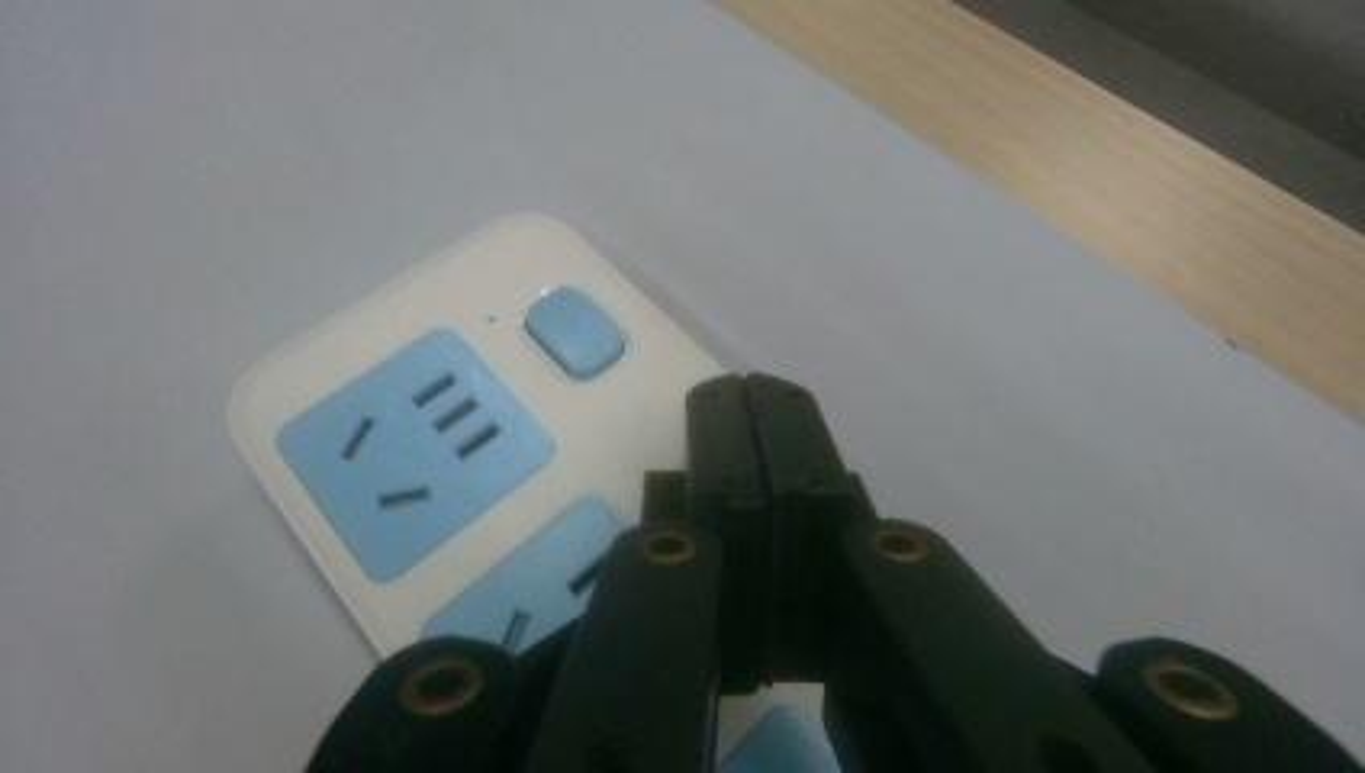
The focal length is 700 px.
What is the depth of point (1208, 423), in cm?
16.4
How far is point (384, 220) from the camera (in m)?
0.173
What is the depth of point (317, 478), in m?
0.111
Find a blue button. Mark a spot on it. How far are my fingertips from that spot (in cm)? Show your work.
Where the fingertips would meet: pixel (736, 427), depth ≈ 11.2 cm
Blue button: pixel (571, 326), depth ≈ 12.7 cm
Forward = object depth − fingertip depth = 12.7 − 11.2 = 1.5 cm
Right of the fingertips ≈ -2.9 cm
Down from the fingertips ≈ -1.7 cm
Total distance = √(forward² + right² + down²) = √(1.5² + (-2.9)² + (-1.7)²) = 3.7 cm
